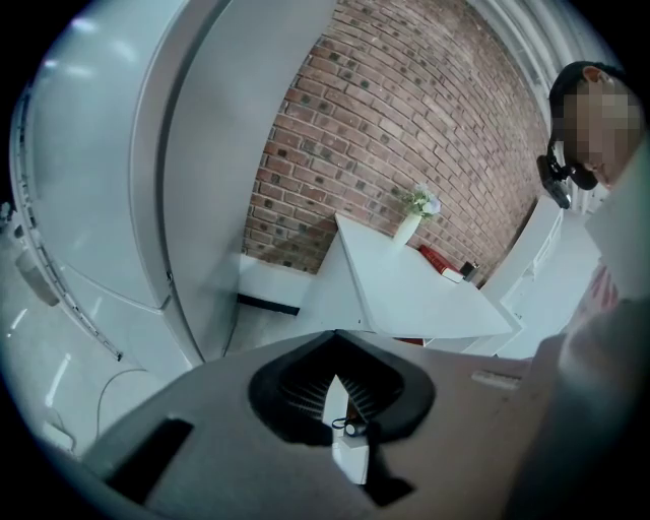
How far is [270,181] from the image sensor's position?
614 mm

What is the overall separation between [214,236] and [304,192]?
1.498ft

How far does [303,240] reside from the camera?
31.34 inches

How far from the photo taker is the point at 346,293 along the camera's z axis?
0.414m

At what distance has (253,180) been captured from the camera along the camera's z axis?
0.524 meters

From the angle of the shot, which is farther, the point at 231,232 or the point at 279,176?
the point at 279,176

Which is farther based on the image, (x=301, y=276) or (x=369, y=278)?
(x=301, y=276)

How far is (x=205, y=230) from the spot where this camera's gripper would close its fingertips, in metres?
0.314

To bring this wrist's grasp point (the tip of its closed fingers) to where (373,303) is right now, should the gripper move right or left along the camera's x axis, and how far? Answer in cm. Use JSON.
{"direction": "right", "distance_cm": 7.8}

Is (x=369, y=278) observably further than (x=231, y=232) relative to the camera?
No

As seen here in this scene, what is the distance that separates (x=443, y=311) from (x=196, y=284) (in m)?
0.648

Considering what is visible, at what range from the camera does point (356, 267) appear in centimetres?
38.0

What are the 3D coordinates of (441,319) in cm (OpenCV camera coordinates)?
(30.3, 16.4, 34.4)

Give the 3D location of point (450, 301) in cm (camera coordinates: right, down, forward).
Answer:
(45.4, 15.9, 47.6)

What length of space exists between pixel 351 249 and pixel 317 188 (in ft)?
1.227

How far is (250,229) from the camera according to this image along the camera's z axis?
0.725 meters

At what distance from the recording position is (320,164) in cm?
60.1

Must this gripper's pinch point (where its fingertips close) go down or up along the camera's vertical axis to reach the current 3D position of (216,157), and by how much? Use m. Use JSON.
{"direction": "up", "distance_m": 0.228}

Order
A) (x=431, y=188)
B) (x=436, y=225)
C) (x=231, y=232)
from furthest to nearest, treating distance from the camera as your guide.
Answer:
(x=436, y=225) > (x=431, y=188) > (x=231, y=232)

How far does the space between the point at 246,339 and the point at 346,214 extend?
35.80 inches

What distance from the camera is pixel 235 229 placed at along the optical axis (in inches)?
19.46

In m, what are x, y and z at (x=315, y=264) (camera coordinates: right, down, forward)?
(-0.081, 0.034, 0.892)

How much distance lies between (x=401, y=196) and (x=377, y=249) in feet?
1.236

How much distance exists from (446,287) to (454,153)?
71.4cm

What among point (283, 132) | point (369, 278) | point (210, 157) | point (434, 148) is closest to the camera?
point (210, 157)

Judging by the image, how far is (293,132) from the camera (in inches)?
20.24

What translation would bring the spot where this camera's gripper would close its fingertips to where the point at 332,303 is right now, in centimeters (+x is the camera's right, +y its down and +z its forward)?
(0.3, 9.3, 38.3)
